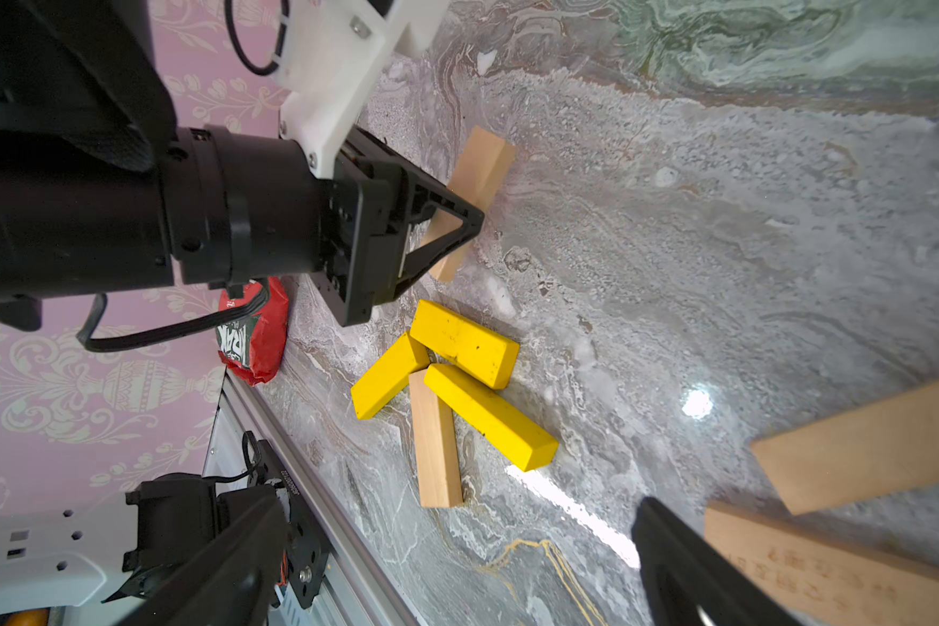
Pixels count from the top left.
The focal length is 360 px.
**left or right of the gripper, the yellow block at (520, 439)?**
right

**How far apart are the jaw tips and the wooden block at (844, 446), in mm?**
139 mm

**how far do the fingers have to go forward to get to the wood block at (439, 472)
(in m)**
0.116 m

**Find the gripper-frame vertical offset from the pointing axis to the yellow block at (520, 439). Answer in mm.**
down by 54 mm

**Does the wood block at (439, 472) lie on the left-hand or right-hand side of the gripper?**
left

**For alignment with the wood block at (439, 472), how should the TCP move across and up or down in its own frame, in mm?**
left by 12 mm, down by 116 mm

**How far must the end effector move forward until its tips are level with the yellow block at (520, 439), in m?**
0.082 m

